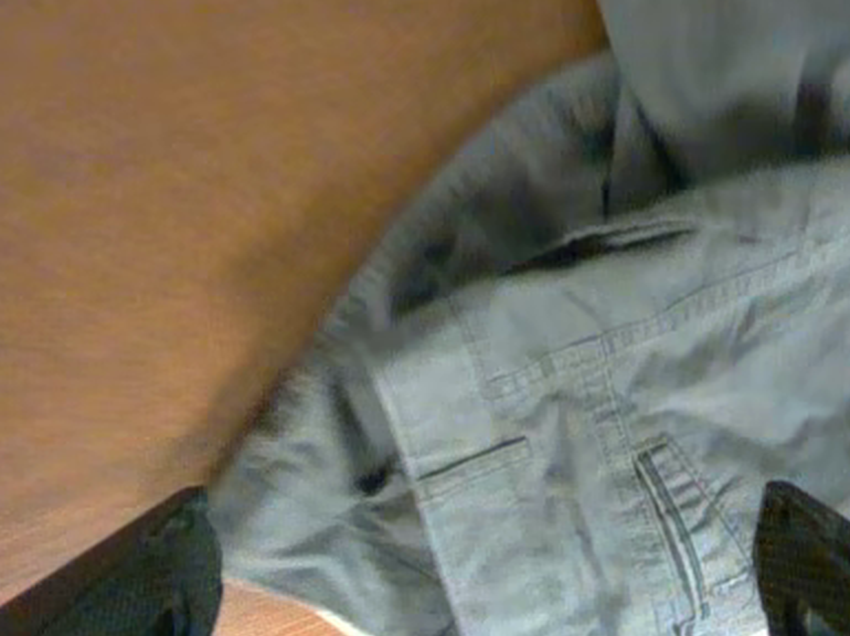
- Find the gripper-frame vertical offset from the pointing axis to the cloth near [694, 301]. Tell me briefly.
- It's 70mm down.
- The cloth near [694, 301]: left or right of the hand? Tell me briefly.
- Pretty sure it's right.
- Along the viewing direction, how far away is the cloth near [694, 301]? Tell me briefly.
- Somewhere near 297mm.
